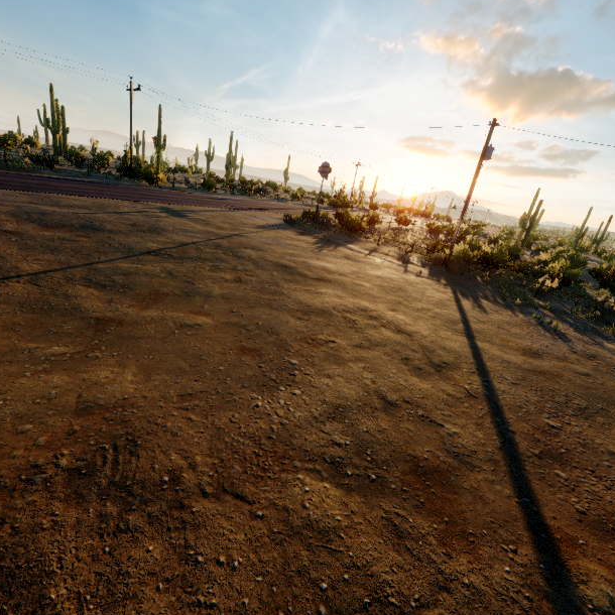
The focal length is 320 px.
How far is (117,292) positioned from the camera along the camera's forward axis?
7851 mm

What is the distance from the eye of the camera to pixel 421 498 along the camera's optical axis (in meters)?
3.88

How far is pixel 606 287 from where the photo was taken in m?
23.4

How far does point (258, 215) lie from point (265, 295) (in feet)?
57.8

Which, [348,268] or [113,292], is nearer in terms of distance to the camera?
[113,292]

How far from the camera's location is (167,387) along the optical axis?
495 centimetres

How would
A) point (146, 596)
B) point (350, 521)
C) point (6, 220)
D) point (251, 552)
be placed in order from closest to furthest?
point (146, 596) < point (251, 552) < point (350, 521) < point (6, 220)

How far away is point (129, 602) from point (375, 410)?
3819mm

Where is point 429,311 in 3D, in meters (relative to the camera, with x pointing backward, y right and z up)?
(-10.98, 4.20, -0.12)

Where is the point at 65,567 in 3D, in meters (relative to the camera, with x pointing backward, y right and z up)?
(-2.61, -1.96, -2.10)

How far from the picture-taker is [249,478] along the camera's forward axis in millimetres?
3713

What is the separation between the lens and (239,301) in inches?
341

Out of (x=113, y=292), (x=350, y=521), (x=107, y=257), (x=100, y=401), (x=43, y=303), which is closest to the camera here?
(x=350, y=521)

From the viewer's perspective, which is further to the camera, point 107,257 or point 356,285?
point 356,285

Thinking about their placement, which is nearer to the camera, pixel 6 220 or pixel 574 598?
pixel 574 598

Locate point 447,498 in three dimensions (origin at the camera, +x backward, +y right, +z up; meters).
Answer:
(-3.95, 1.74, -2.37)

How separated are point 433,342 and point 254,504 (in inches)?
255

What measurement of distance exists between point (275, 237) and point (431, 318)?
10.2m

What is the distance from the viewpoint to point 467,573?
3.11 metres

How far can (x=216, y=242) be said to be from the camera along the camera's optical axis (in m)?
14.1

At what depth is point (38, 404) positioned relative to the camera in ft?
13.7

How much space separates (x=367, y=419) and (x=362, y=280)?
8571mm

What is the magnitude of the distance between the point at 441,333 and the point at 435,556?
6735 mm
